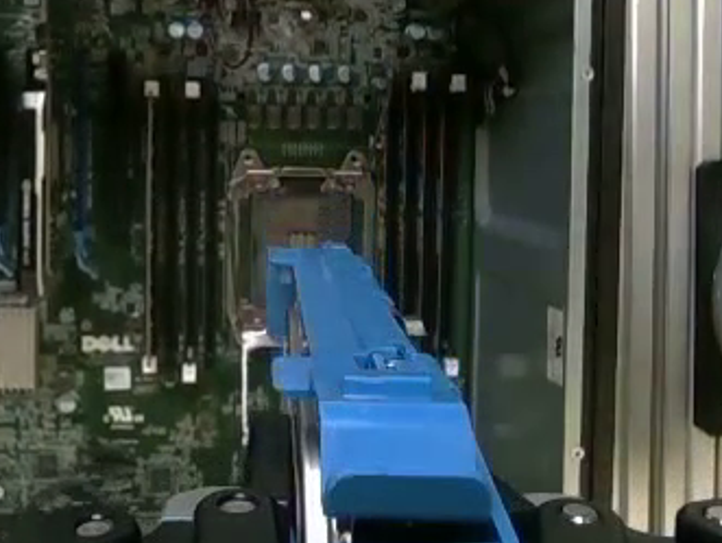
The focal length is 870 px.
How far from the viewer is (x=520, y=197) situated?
411 millimetres

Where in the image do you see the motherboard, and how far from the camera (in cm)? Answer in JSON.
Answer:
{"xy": [177, 203], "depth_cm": 44.2}

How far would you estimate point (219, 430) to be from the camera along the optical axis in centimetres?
46.4

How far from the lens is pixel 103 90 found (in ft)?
1.407

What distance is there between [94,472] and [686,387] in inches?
13.44

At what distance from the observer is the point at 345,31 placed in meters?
0.446

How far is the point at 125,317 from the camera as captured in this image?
0.447m

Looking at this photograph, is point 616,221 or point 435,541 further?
point 616,221

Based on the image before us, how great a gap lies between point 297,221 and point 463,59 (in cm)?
12.2

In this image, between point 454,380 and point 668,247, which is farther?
point 668,247

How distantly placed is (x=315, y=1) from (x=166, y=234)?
0.473 feet

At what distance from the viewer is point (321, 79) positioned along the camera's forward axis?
1.468ft

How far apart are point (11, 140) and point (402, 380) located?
0.357 meters

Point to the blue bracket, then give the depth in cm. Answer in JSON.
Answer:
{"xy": [376, 443], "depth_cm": 11.3}

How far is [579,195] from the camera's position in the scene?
1.053ft

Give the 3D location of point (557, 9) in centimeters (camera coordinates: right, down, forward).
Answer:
(7.6, -10.2, 33.6)

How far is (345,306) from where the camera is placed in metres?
0.175

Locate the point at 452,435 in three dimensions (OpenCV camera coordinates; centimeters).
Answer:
(1.2, 2.1, 11.6)
